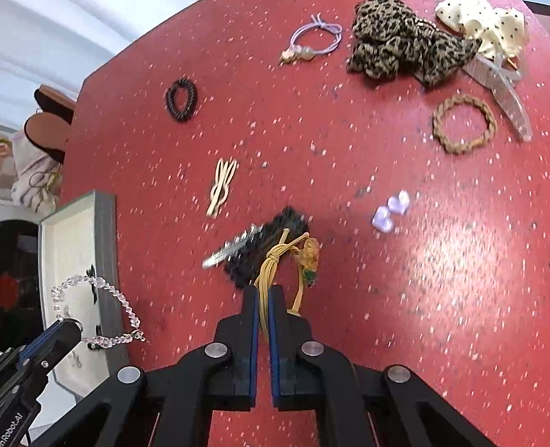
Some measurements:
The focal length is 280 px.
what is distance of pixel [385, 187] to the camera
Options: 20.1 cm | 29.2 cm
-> 20.1 cm
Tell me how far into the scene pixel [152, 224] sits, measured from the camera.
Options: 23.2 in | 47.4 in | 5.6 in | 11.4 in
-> 11.4 in
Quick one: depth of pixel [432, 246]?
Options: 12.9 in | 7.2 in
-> 7.2 in
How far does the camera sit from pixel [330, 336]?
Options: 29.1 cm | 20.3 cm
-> 20.3 cm
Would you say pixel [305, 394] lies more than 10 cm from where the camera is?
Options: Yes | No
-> No
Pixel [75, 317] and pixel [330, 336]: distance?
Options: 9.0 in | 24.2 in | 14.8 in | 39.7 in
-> 14.8 in
